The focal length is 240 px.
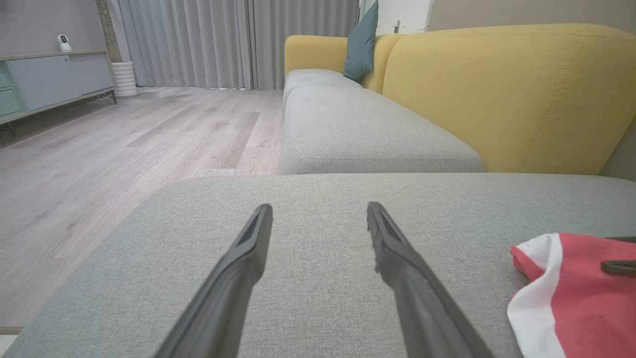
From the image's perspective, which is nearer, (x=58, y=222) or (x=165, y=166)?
(x=58, y=222)

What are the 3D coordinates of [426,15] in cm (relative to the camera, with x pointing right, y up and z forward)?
(73.3, 117.6, 159.6)

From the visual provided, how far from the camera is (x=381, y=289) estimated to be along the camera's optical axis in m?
0.23

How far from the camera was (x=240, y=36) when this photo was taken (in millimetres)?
3117

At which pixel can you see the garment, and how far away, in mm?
(571, 293), 186 mm

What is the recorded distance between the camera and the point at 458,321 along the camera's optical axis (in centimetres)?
5.7

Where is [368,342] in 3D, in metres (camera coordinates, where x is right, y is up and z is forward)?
(0.040, -0.121, 0.189)

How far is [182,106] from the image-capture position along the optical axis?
93.91 inches

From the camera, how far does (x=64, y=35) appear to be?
2032 millimetres

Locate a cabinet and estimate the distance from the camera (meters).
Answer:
(55, 80), 1.688 meters

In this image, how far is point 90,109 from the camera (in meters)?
2.19

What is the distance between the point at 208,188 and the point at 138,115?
2.25 meters

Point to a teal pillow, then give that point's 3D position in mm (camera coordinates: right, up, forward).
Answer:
[362, 47], at (313, 1003, 1692)

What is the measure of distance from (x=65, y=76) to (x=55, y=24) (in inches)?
28.71

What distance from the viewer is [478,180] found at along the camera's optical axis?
1.455ft

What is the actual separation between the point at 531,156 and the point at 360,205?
1.877ft

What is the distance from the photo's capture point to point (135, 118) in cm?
199.9

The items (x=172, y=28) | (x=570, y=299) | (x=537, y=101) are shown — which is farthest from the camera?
(x=172, y=28)

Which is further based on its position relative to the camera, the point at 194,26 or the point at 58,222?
the point at 194,26

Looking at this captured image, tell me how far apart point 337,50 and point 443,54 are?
1821 millimetres
